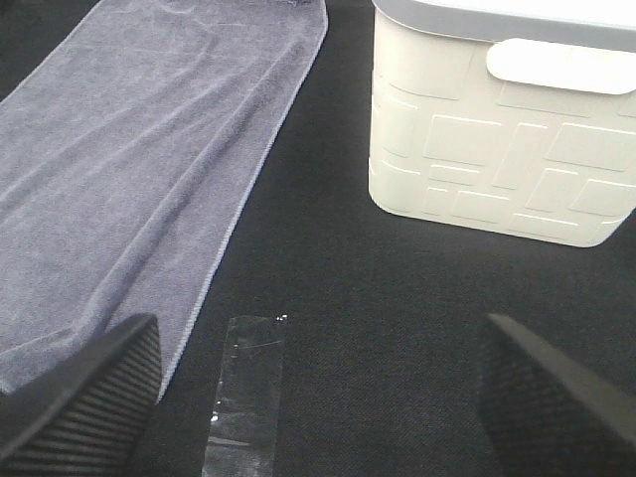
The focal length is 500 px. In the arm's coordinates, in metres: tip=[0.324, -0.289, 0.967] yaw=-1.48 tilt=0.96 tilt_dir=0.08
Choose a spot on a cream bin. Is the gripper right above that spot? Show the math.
Cream bin: at (497, 130)
Spot straight below the gripper: below the image
Gap right in the image ~ 0.132 m
Gap up in the image ~ 0.206 m
Image right, in the arm's axes = (cos(yaw), sin(yaw)) = (cos(-1.48), sin(-1.48)) = (0.091, -0.996)
Image up, in the arm's axes = (-sin(yaw), cos(yaw)) = (0.996, 0.091)
Move = gap right * image right + gap up * image up = 0.132 * (0.091, -0.996) + 0.206 * (0.996, 0.091) = (0.217, -0.113) m
Target = tip + move = (0.324, -0.289) + (0.217, -0.113) = (0.541, -0.402) m
Length of the move = sqrt(0.217**2 + (-0.113)**2) = 0.245 m
Lined up (within 0.02 m)? 0.245 >= 0.02, so no
